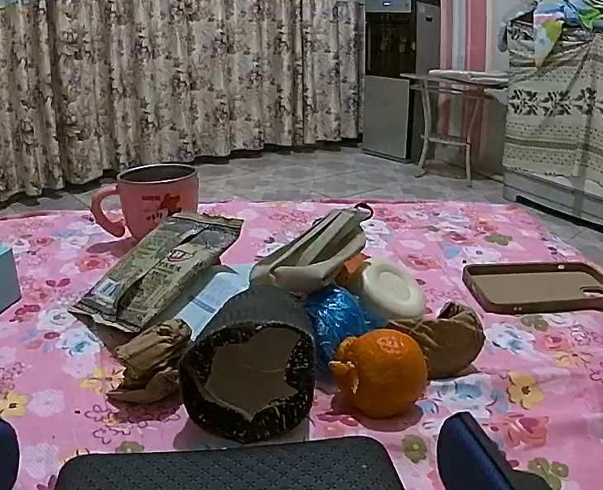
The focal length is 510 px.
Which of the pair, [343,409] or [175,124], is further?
[175,124]

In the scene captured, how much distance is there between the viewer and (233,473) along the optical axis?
0.204 m

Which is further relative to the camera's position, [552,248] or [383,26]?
[383,26]

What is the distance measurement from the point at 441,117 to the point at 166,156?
1550mm

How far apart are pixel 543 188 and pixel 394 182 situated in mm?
746

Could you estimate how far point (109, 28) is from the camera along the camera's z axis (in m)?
2.170

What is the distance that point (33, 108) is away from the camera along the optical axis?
2.028 meters

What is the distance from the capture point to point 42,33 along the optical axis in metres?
1.926

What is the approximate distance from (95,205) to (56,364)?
0.210m

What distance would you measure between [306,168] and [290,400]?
254.1 centimetres

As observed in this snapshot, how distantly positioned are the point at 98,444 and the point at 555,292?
0.379 meters

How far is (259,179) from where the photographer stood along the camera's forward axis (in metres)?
2.503

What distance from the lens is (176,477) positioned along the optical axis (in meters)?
0.198

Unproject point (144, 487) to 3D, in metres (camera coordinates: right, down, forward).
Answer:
(-0.064, 0.102, 0.192)

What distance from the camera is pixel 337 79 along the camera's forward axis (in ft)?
10.095

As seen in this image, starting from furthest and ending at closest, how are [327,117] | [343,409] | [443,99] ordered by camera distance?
[327,117]
[443,99]
[343,409]

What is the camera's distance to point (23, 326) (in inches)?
13.28

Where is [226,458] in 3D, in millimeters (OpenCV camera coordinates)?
(-32, 95, 212)

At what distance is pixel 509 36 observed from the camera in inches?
83.56

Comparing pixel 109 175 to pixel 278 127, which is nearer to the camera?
pixel 109 175

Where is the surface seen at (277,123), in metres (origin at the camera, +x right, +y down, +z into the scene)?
(-0.132, -0.712, 2.954)

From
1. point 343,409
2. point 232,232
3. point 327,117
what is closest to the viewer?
point 343,409

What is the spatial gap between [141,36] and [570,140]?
2035 mm
